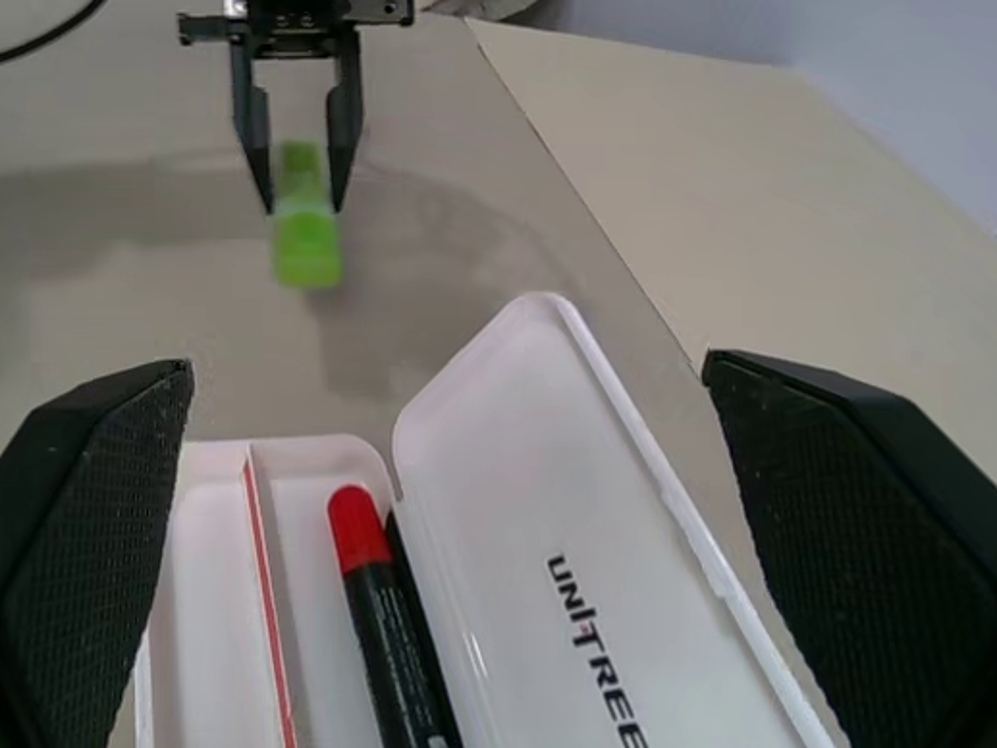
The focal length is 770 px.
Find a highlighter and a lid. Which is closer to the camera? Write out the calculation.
Highlighter: pixel (303, 236), depth ≈ 31.3 cm
Lid: pixel (594, 583), depth ≈ 20.3 cm
Compare the depths: 20.3 < 31.3
Closer: lid
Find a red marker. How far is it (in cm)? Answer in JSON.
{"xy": [380, 621], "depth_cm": 24.6}
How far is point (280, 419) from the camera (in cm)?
30.2
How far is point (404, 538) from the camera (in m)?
0.269
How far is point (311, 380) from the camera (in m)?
0.320
